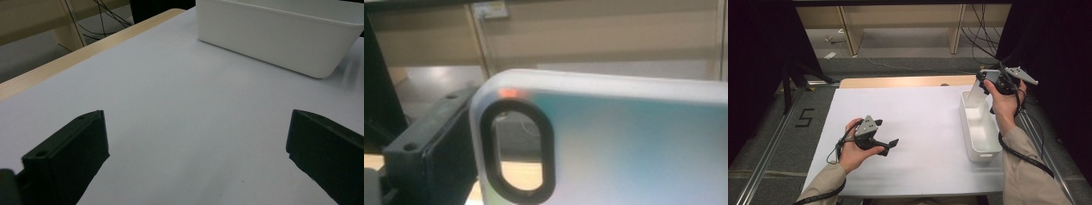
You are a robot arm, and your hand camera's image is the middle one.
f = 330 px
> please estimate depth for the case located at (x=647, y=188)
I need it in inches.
2.9 inches.
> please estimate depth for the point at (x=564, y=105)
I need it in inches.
2.7 inches.
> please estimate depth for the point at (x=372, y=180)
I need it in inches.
2.7 inches.
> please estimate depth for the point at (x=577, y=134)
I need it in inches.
2.8 inches.
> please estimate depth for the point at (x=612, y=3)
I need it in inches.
57.0 inches.
